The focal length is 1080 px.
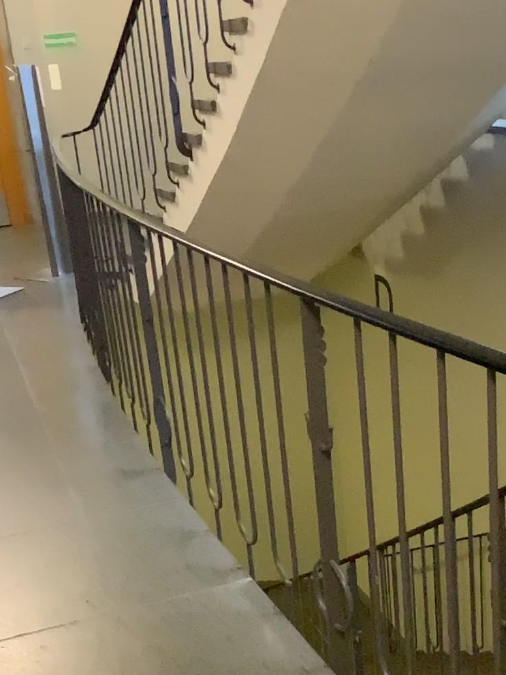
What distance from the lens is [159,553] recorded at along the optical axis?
10.4ft

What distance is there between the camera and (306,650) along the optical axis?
2.59 meters

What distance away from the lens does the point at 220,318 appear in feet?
9.63

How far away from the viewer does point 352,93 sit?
4.66 metres

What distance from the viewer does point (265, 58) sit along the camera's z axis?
174 inches

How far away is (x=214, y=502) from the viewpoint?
313 centimetres

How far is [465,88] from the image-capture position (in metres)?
4.81

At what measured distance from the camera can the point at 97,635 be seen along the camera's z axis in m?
2.73

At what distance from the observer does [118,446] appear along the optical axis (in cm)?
410
